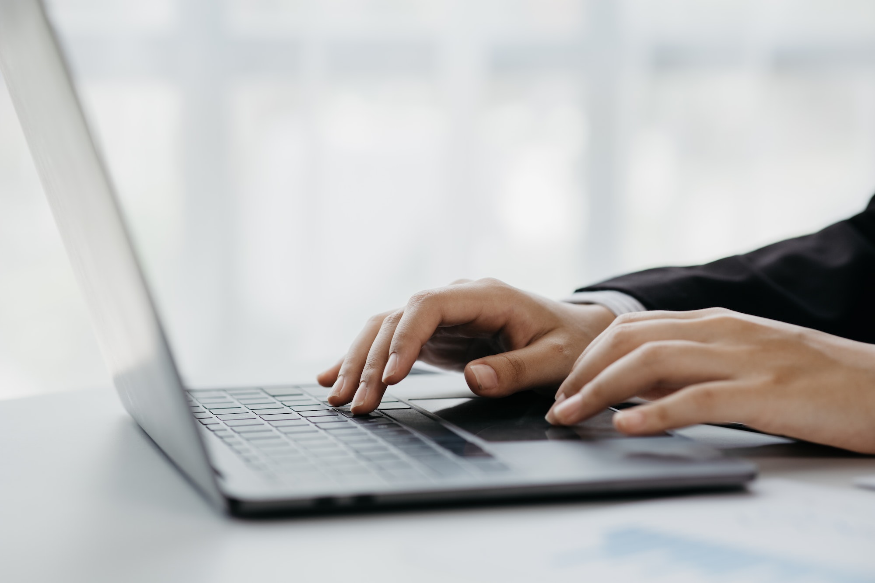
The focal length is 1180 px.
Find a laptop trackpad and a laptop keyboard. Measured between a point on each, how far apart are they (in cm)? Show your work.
Laptop trackpad: pixel (515, 419), depth: about 50.3 cm
Laptop keyboard: pixel (337, 438), depth: about 46.4 cm
Difference across the image: about 7.2 cm
Depth difference = 50.3 - 46.4 = 3.9 cm
Distance = sqrt(difference across the image^2 + depth difference^2) = sqrt(7.2^2 + 3.9^2) = 8.2 cm
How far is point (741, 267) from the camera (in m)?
0.669
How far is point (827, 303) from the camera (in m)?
0.649
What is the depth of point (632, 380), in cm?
47.6
